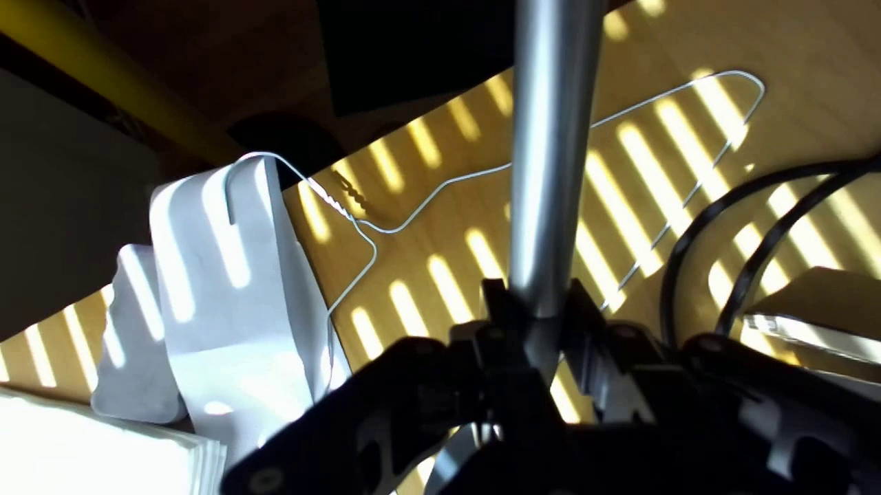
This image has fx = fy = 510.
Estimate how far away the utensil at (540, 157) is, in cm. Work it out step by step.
True size ≈ 1.7 cm
Endpoints: (512, 156), (585, 160)
Apparent size = √((585 − 512)² + (160 − 156)²) = 73 px
Distance from the camera = focal length × true size ÷ apparent size = 510 × 1.7 ÷ 73 = 11.9 cm
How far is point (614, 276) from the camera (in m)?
0.297
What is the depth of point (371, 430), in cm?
9.5
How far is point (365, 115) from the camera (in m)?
1.109
